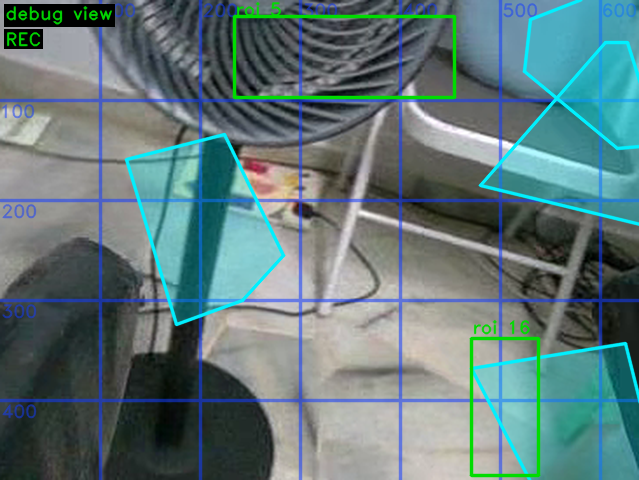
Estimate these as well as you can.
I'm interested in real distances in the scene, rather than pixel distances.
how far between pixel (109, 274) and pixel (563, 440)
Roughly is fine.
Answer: I get 1.14 meters.
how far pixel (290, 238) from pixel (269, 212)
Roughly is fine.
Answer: roughly 0.07 meters
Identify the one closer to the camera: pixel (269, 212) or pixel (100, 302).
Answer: Looks like pixel (100, 302).
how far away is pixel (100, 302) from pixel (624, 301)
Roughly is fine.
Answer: Approximately 0.07 meters.
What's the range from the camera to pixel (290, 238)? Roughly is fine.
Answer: Looks like 1.32 meters.
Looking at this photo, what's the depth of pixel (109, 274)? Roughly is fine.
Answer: Pixel (109, 274) sits about 0.09 meters away.
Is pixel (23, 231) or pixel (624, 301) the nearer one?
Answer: Pixel (624, 301), by the look of it.
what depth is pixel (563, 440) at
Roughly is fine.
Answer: Its depth is about 1.11 meters.
